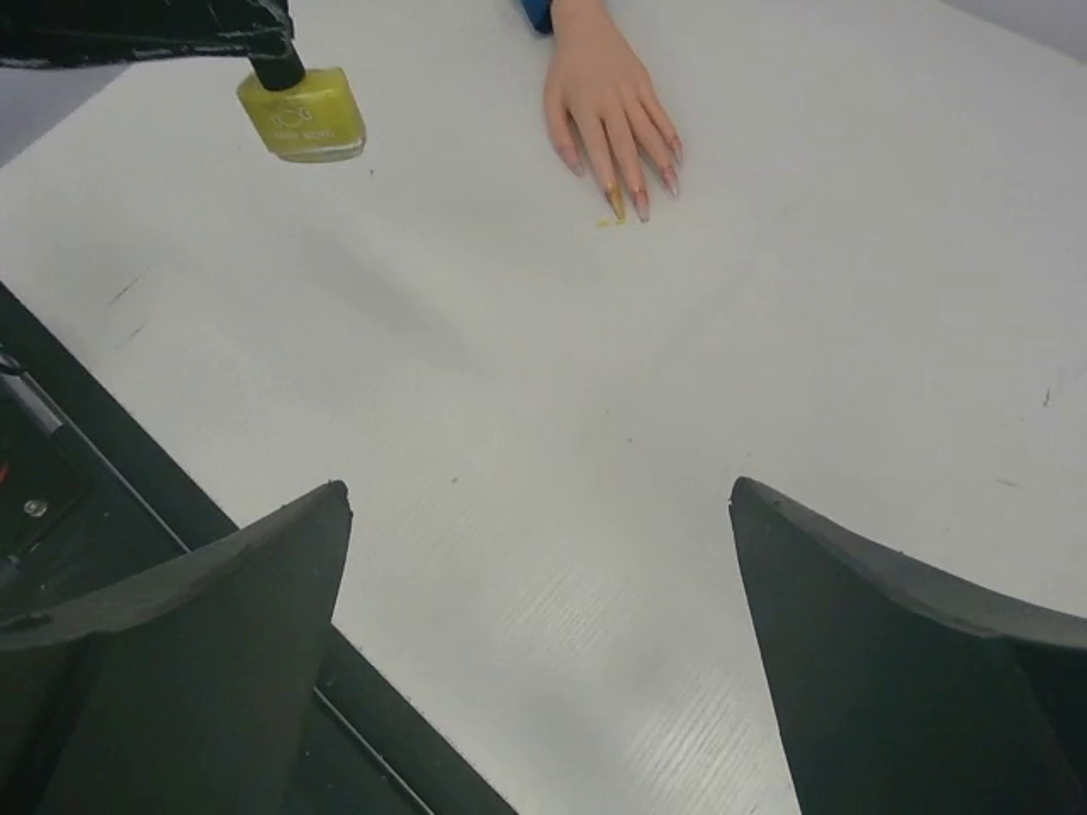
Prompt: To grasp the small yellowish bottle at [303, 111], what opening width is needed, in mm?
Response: 39 millimetres wide.

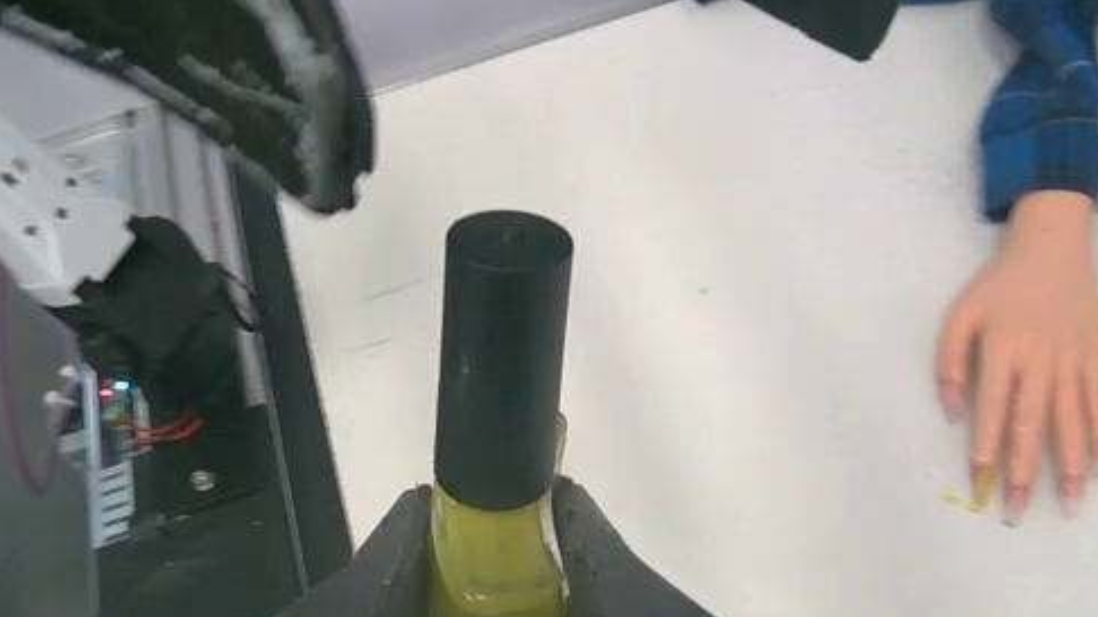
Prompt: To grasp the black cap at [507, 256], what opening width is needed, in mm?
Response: 15 millimetres wide.

